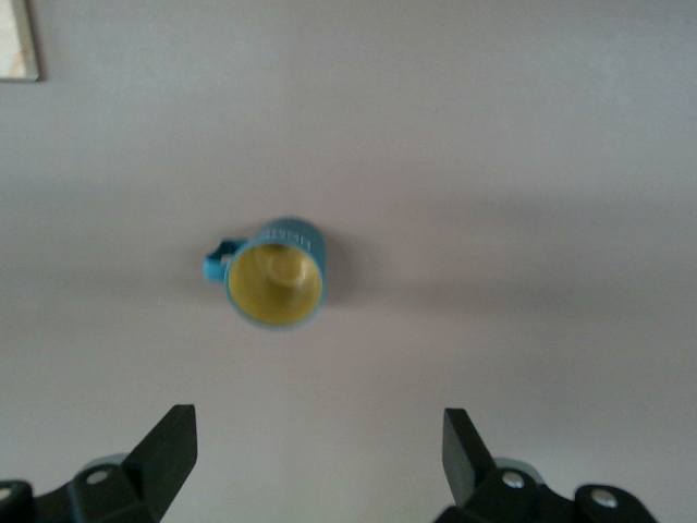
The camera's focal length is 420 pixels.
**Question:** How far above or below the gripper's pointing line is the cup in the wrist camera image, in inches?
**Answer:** 0.7 inches up.

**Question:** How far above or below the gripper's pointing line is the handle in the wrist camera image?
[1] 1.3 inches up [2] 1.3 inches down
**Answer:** 1

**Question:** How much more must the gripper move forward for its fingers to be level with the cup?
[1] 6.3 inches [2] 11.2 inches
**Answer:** 2

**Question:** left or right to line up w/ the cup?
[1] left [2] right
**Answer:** 1

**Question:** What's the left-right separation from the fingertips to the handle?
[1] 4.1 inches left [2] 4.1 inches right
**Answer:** 1

